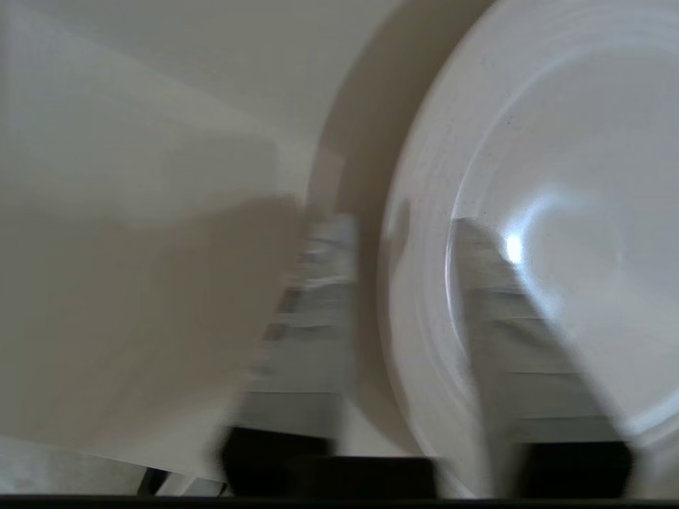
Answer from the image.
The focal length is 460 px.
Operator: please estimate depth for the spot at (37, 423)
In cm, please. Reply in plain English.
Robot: From where the picture was taken, the spot at (37, 423) is about 13.2 centimetres away.
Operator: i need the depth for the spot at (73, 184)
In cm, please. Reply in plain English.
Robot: Looking through the camera, the spot at (73, 184) is about 12.5 centimetres away.
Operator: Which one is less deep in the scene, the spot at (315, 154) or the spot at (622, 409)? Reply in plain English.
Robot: Comparing the spot at (315, 154) with the spot at (622, 409), the nearer to the camera is the spot at (315, 154).
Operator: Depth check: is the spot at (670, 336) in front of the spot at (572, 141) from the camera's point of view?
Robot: no
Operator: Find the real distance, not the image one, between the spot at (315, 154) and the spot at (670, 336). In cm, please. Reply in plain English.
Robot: The estimated distance from the spot at (670, 336) to the spot at (315, 154) is 16.9 centimetres.
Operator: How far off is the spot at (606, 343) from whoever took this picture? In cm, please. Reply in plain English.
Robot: The camera depth at the spot at (606, 343) is 18.2 centimetres.
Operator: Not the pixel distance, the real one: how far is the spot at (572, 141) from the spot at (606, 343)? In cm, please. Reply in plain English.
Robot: The Euclidean distance from the spot at (572, 141) to the spot at (606, 343) measures 8.5 centimetres.
